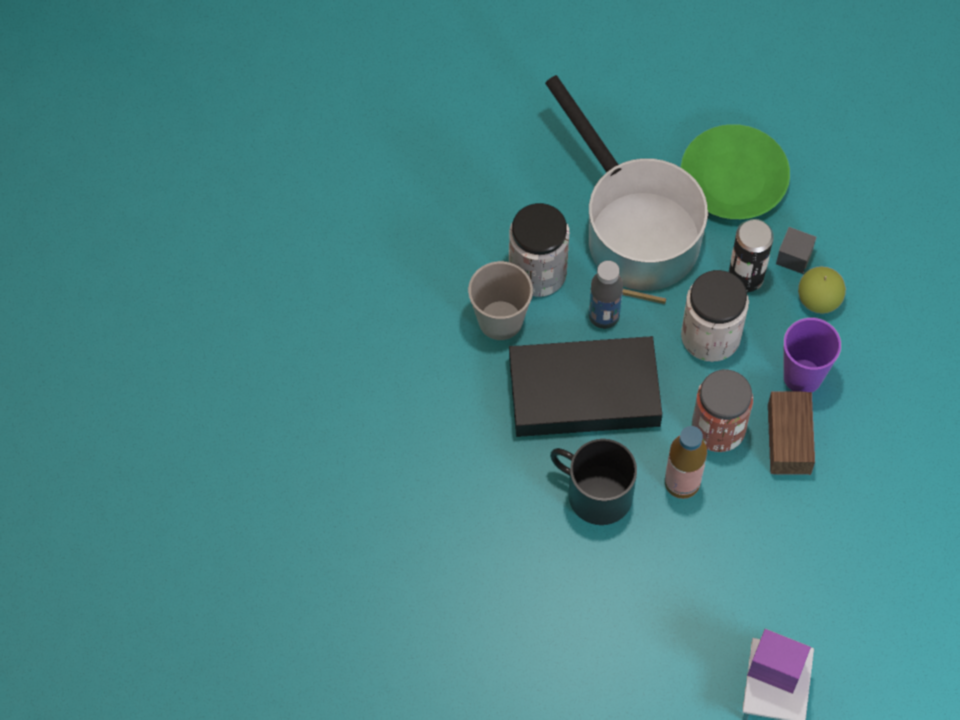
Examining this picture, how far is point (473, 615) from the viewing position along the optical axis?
3.002 meters

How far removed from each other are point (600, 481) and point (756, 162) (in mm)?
572

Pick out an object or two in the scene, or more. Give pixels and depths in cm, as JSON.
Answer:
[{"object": "block", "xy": [795, 250], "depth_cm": 319.0}, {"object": "jar", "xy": [714, 315], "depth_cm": 304.5}]

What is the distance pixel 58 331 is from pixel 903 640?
127.9 cm

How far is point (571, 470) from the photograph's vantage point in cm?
299.0

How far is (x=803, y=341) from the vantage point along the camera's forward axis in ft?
10.220

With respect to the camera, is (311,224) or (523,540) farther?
(311,224)

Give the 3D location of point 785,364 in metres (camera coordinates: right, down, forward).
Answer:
(0.430, 0.006, 3.086)

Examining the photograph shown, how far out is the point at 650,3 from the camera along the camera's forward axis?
3.426m

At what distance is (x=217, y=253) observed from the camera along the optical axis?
3245 millimetres

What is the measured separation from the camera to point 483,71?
337.6 centimetres

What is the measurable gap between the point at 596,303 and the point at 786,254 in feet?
0.974

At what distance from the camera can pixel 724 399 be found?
300.1cm

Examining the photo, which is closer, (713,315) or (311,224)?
(713,315)

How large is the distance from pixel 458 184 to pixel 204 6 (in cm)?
51.2

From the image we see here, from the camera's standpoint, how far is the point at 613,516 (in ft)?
9.949

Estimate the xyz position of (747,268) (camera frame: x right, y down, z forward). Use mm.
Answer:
(383, -131, 3138)
